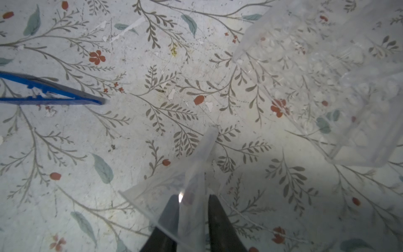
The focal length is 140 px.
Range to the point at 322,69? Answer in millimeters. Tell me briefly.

150 mm, roughly.

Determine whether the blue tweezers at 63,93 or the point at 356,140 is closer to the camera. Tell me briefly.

Should be the blue tweezers at 63,93.

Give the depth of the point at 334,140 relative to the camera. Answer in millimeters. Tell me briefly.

About 136 mm from the camera.

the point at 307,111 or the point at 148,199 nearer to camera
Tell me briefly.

Going with the point at 148,199.

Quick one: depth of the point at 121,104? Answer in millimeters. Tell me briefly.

The depth is 126 mm.

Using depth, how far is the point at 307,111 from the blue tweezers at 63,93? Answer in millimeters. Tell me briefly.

They're about 221 mm apart.

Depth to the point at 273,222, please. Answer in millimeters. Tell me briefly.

120 mm or so.

